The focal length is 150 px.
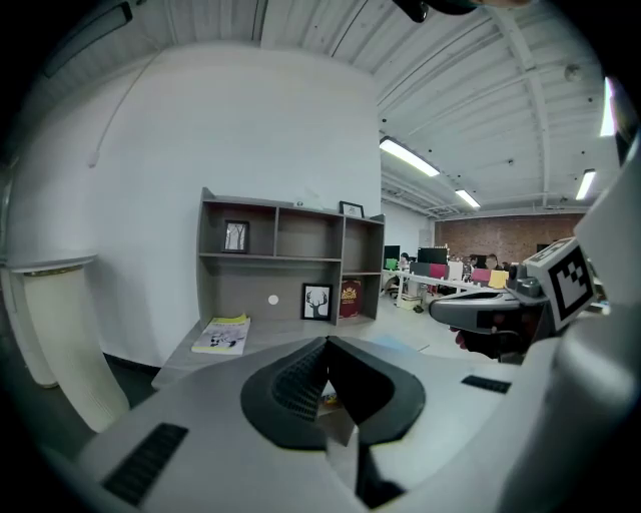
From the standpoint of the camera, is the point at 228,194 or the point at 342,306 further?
the point at 342,306

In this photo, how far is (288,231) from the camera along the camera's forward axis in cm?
74.2

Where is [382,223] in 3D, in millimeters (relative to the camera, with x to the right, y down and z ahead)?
(319, -197, 781)

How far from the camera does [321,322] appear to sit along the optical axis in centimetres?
77.3

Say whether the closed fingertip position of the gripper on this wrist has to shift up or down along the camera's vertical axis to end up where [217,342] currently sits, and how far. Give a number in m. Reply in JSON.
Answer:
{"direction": "down", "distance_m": 0.252}

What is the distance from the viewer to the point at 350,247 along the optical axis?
869 mm

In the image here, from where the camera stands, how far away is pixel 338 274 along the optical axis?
0.732 metres

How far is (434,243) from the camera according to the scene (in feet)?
15.111

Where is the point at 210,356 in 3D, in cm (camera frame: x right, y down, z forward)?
(-37.9, 32.5, 39.0)

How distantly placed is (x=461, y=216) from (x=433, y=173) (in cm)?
313.8

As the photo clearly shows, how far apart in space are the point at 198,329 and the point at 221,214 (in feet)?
1.731

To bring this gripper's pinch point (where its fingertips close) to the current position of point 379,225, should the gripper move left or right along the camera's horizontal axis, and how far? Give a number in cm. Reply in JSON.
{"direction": "right", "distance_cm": 31.0}

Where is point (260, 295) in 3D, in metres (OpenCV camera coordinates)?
(-0.311, 0.175, 0.714)

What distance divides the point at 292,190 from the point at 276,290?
516 millimetres

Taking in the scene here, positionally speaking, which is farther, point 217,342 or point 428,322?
point 428,322

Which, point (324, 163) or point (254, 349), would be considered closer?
point (254, 349)

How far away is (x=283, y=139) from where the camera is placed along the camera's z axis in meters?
0.687

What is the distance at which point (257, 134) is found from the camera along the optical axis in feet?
2.083

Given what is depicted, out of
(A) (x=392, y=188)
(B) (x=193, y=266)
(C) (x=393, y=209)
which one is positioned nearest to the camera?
(B) (x=193, y=266)

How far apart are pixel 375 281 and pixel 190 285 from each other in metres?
0.970

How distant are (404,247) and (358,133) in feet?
14.231

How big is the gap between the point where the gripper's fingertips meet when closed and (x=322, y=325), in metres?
0.684

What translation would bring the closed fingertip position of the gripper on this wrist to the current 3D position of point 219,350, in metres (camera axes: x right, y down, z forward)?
(-0.367, 0.260, 0.310)

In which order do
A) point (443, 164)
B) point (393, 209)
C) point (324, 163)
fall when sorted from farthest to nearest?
point (393, 209), point (443, 164), point (324, 163)

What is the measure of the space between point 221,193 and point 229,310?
1.865ft

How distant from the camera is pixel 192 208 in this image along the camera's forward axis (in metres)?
0.567

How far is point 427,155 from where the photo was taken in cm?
200.6
